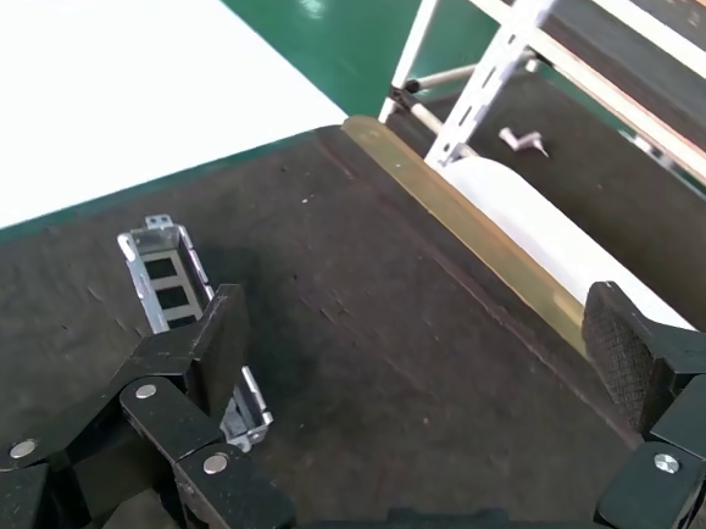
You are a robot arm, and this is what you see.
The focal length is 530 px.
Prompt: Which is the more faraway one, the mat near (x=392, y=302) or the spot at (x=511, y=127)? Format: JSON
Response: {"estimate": "spot at (x=511, y=127)"}

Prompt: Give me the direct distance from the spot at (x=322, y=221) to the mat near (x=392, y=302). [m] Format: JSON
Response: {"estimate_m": 0.075}

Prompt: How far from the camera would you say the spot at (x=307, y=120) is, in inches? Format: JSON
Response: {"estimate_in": 24.8}

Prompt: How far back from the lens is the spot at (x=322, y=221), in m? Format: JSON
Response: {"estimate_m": 0.364}

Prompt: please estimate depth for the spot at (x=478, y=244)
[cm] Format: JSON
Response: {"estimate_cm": 38.7}

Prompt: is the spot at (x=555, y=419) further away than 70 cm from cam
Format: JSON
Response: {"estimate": false}

